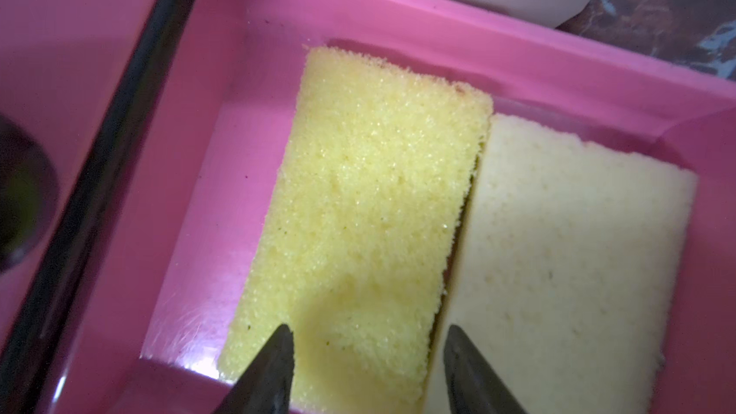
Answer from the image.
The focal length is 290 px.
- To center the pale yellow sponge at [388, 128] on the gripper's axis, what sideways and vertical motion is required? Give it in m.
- 0.007 metres right, 0.054 metres up.
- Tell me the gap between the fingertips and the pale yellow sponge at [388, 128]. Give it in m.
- 0.066 metres.
